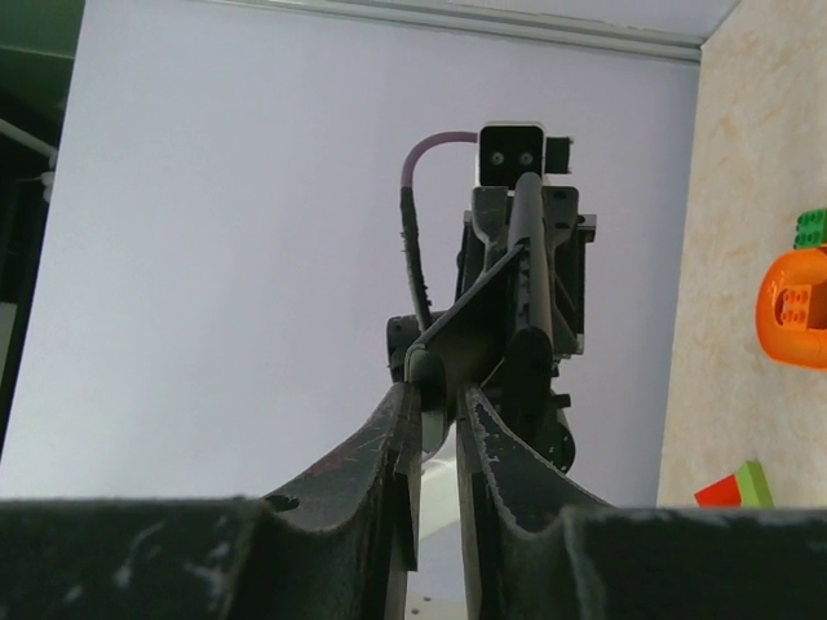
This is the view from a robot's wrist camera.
Input: lateral delta fingertips to the green stud brick at pixel (819,225)
Measure in metres. Just the number. Count left as positive.
Output: -0.293
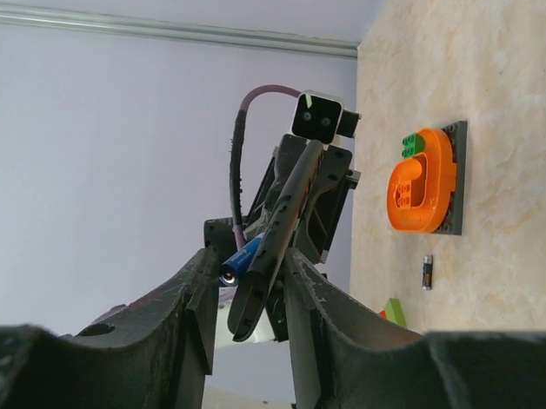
Input: lateral delta fingertips to the blue battery at pixel (236,266)
Measure in metres. Just the number. Positive means left.
Output: 0.006
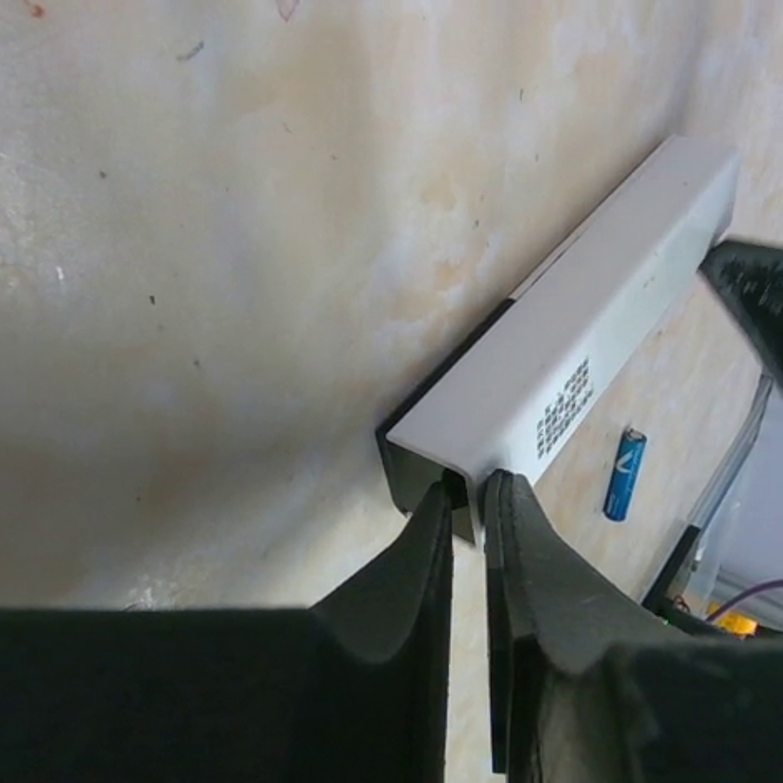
Input: lateral delta fingertips to the blue battery at pixel (634,441)
Measure in metres. Just the number. Use signs: + is left.
Output: -0.069
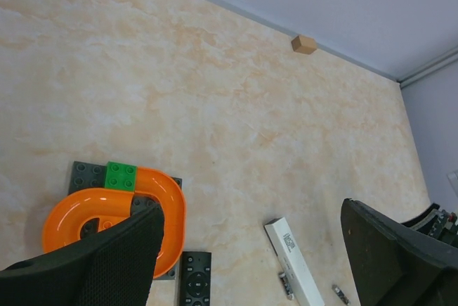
Input: lateral delta fingertips to the green brick at pixel (120,179)
Measure in metres. Just the number. Count left as positive.
Output: 0.153
